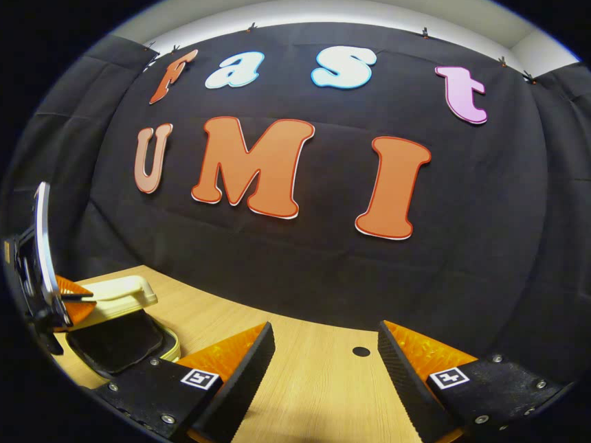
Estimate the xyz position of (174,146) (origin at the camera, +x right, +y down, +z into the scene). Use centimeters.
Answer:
(-44.0, -30.2, 66.6)

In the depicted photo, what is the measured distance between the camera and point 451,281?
0.518 metres

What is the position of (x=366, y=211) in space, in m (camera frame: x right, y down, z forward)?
(0.185, -0.032, 0.556)

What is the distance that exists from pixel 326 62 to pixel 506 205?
760 millimetres

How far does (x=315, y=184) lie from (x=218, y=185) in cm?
29.4

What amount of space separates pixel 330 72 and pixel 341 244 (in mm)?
599

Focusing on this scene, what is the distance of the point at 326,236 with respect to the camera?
59.0 centimetres

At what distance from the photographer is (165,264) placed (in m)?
0.753

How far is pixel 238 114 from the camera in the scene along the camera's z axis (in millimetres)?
602

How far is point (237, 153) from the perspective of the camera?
60.8cm

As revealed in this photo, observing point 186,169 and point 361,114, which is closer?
point 361,114

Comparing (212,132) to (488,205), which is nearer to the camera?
(488,205)

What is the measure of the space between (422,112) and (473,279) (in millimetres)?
592

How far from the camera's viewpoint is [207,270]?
70.4 centimetres

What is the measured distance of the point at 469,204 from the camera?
0.479m

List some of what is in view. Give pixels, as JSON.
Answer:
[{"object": "lid", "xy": [118, 294]}]

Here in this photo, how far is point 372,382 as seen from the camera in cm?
37.5
